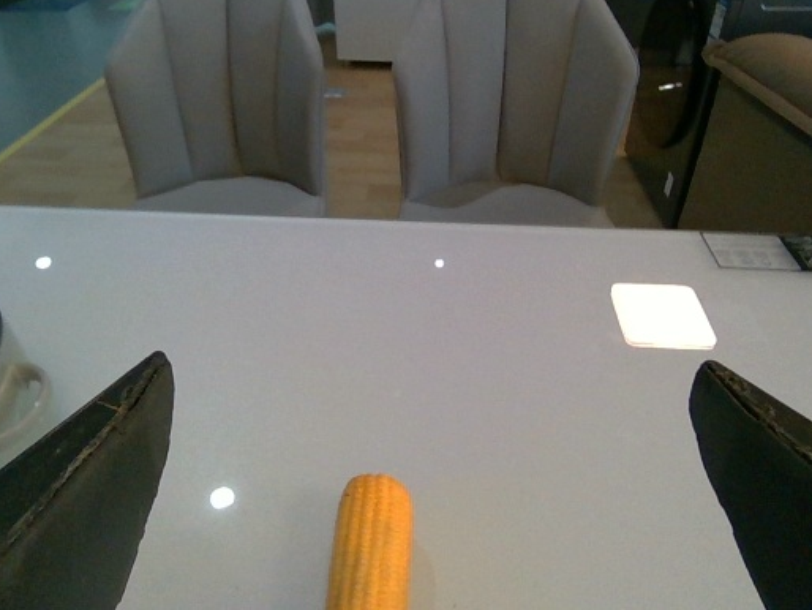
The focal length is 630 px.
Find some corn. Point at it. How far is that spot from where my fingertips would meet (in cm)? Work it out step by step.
Where the fingertips would meet: at (429, 379), depth: about 10.0 cm
Corn: at (372, 539), depth: about 37.9 cm
Forward = object depth - fingertip depth = 37.9 - 10.0 = 27.9 cm
Right of the fingertips: about -1.2 cm
Down from the fingertips: about 16.0 cm
Straight-line distance = sqrt(forward^2 + right^2 + down^2) = sqrt(27.9^2 + (-1.2)^2 + 16.0^2) = 32.2 cm
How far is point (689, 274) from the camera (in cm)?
71.2
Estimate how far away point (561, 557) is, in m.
0.43
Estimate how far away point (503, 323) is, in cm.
64.7
